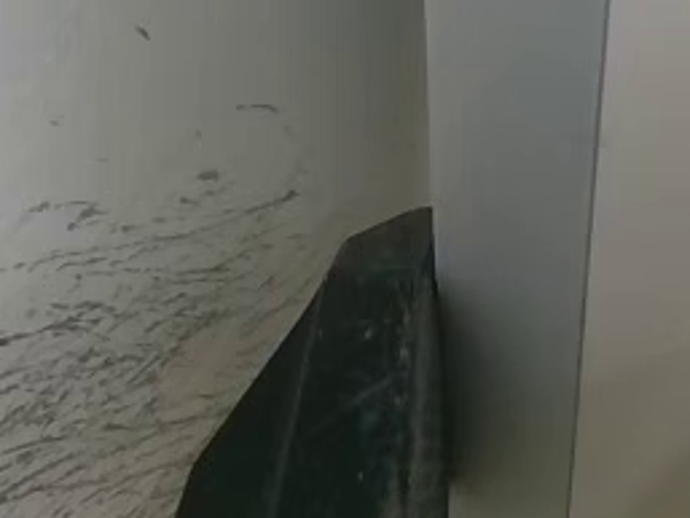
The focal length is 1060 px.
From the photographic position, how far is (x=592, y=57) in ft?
0.20

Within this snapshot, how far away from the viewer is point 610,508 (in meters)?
0.08

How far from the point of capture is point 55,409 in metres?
0.12

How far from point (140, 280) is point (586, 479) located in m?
0.06

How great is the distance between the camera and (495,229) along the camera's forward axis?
0.238ft

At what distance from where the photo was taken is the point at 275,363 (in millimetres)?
74

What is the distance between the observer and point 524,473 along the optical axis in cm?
8.3

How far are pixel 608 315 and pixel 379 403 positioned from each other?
0.02 m

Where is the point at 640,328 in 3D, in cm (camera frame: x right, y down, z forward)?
(2.0, 0.5, 7.1)

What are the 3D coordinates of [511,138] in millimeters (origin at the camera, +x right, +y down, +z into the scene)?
(11, -8, 68)

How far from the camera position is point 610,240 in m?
0.07

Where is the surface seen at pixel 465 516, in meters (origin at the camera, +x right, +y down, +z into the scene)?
(0.010, 0.022, 0.092)

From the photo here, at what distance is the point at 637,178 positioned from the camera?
0.06 meters

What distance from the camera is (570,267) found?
6.9cm
